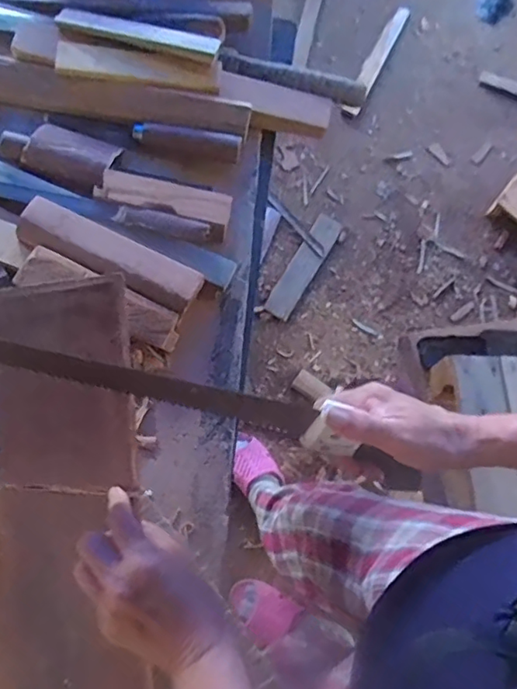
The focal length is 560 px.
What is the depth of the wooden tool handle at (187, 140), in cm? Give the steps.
Edges: (131, 134), (241, 150)
Actual size ≈ 13.7 cm
Size in pixels = sqrt((241 - 131)^2 + (150 - 134)^2) = 111 px
Depth = focal length * actual size / size in pixels = 560 * 13.7 / 111 = 69.1 cm
